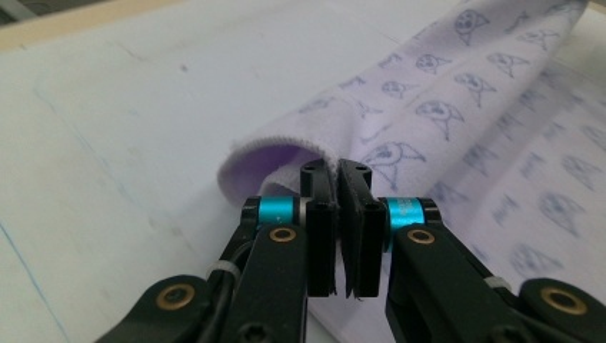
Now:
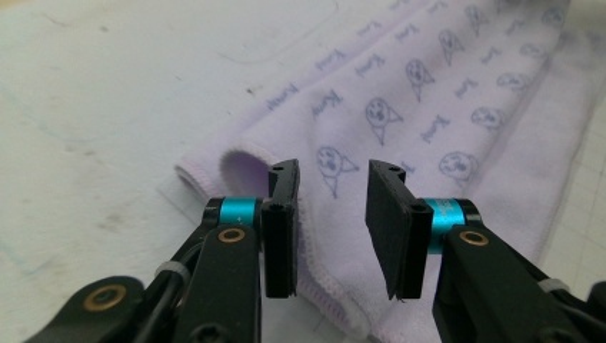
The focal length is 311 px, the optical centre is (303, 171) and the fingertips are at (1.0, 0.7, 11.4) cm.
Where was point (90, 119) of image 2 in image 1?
[173, 183]
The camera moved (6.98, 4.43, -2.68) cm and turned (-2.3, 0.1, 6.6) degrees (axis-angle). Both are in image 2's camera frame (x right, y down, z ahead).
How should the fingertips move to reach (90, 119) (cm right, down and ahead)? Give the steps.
Match in image 1: (173, 183)
Lens distortion: small
With the camera's turn undone = (173, 183) rotated by (2.3, -0.1, -6.6) degrees = (174, 185)
Shift in x = 174 - 90 = 84 px
Pixels from centre = 174 - 303 = -129 px
Depth = (focal length * move right - pixels from centre * move ahead) / shift = (311 * 6.98 - (-129) * (-2.68)) / 84 = (2170.78 - 345.72) / 84 = 1825.06 / 84 = 21.7 cm
Right of the camera ~ -15.0 cm
Down from the camera ~ -3.7 cm
Offset = (right, down, depth) - fingertips = (-15.0, -3.7, 21.7) - (1.0, 0.7, 11.4) = (-16.0, -4.4, 10.3) cm
Is that point where the fingertips would close? no
